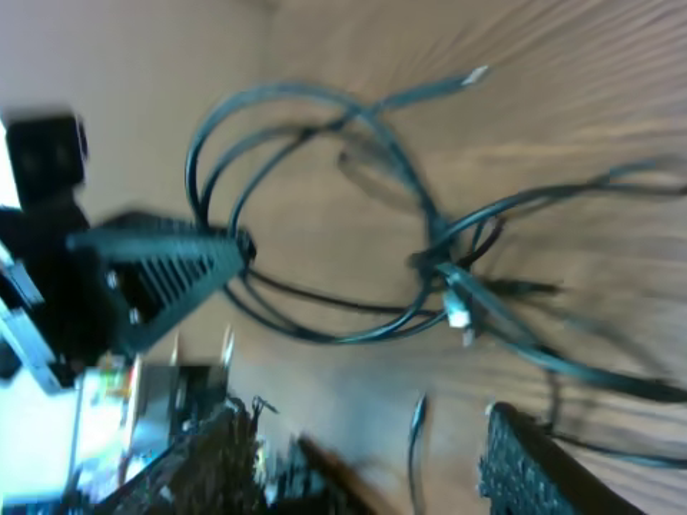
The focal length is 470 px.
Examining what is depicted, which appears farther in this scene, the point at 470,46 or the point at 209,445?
the point at 470,46

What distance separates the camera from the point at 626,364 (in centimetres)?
26.3

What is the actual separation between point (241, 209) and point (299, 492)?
2.078ft

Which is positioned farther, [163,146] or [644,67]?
[163,146]

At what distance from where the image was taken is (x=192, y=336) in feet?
3.222

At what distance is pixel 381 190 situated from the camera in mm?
528

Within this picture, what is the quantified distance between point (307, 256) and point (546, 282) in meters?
0.422

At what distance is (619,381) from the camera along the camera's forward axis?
265 millimetres

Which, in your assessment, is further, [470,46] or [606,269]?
[470,46]

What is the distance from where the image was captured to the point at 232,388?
96.6cm

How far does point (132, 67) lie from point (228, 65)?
0.598ft

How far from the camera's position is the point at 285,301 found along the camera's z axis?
2.464 feet

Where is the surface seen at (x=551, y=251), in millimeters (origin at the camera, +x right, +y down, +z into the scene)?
(147, -5, 316)

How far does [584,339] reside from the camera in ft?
0.944

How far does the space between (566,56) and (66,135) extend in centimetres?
32.0

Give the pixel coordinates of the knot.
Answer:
[445, 272]

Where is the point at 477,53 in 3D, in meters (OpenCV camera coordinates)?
(0.121, -0.183, 0.407)

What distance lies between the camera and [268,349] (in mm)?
801
